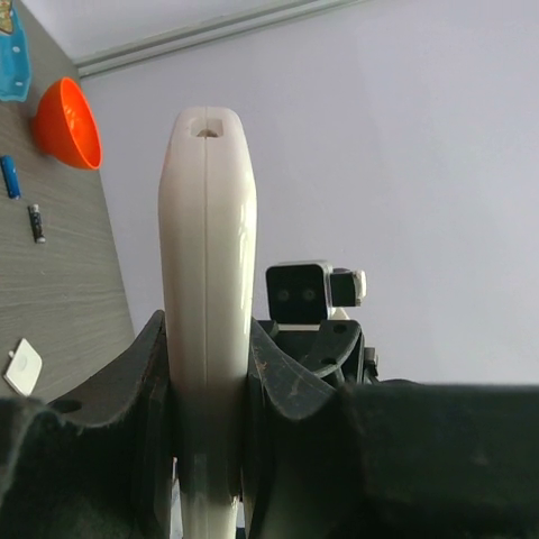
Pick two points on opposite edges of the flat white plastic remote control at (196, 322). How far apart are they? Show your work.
True size ≈ 1.7 cm
Edges: (165, 322), (249, 322)
Size in pixels = 249 - 165 = 84 px
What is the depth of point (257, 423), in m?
0.089
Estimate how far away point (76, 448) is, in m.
0.045
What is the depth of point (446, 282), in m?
0.739
